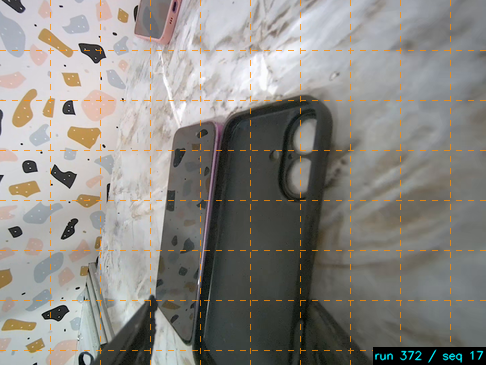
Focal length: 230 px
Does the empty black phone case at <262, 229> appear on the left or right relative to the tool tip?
right
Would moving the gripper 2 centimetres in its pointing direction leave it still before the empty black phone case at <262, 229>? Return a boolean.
true
